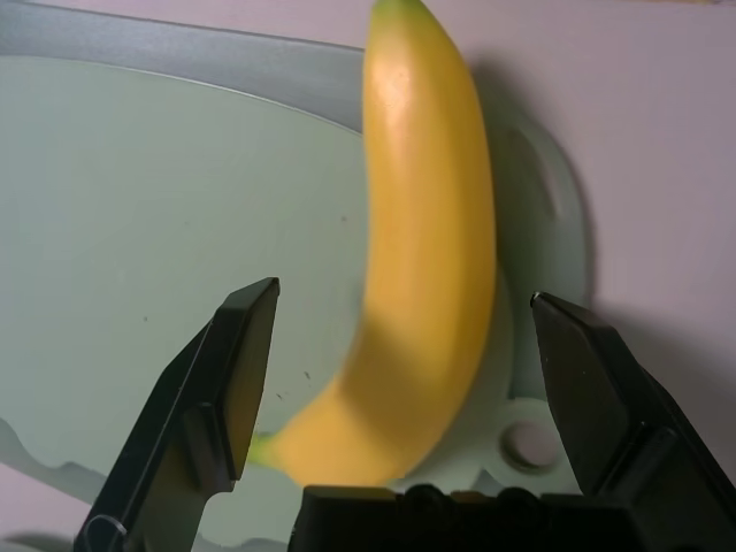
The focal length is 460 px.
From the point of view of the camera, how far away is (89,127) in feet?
0.573

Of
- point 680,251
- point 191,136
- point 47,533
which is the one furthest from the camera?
point 47,533

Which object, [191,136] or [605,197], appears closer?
[605,197]

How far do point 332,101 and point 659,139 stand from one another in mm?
90

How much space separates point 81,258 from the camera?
0.191 meters

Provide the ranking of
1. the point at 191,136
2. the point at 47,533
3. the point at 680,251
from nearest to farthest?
the point at 680,251, the point at 191,136, the point at 47,533

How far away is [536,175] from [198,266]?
121 millimetres

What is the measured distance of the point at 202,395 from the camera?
8.2 centimetres

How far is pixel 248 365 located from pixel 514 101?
9.8cm

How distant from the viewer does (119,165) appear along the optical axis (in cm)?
17.3

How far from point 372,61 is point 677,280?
0.098 metres

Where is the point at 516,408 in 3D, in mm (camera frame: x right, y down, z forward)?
(47, 41, 143)

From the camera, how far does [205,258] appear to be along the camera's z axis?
6.63 inches

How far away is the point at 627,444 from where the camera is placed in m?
0.078

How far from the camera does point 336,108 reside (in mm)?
139

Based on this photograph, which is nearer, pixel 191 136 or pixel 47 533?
pixel 191 136

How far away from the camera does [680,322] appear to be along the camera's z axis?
0.400ft

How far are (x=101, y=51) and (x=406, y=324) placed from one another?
151 millimetres

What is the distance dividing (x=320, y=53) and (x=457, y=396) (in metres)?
0.110

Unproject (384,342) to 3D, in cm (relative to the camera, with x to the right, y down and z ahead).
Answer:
(0.5, 1.8, 12.7)

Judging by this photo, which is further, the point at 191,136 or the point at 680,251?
the point at 191,136

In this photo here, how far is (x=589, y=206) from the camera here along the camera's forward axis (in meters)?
0.124

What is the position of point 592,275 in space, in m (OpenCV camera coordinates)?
(0.063, -0.001, 0.127)
